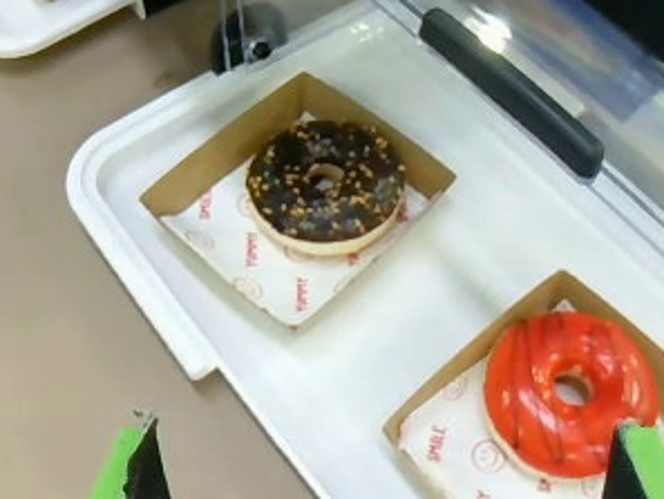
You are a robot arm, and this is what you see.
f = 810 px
Q1. Exchanging the chocolate donut seen at <327, 182> with the red-glazed donut seen at <560, 437>, does the red-glazed donut seen at <560, 437> travel toward the image's left or right side?
A1. left

Q2. If the image were displayed upside down on a monitor, which of the red-glazed donut seen at <560, 437> or the chocolate donut seen at <327, 182> would a viewer see further up the screen?
A2. the red-glazed donut

Q3. If the photo were flipped horizontally, which side would the red-glazed donut seen at <560, 437> be on, right or left?
A3. left

